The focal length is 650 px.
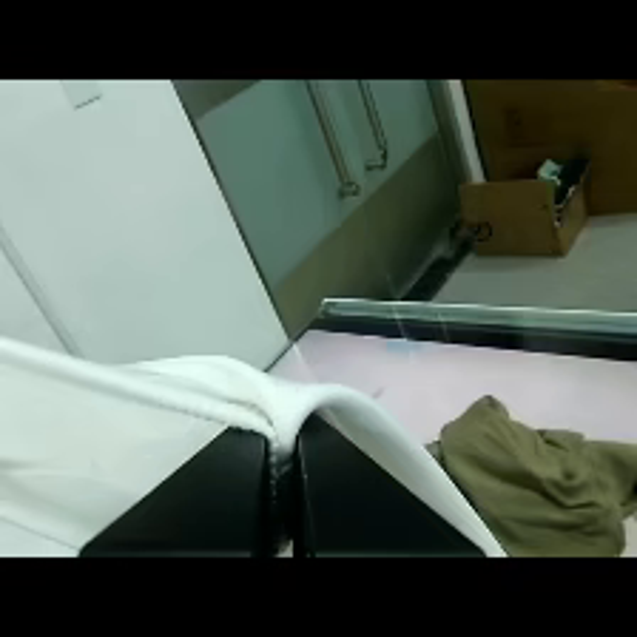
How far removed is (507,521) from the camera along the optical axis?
800 millimetres

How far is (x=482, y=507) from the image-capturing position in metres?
0.82

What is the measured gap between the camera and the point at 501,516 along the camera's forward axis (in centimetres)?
80.2

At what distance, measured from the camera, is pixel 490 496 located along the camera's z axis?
2.664ft

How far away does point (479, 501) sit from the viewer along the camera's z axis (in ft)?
2.69
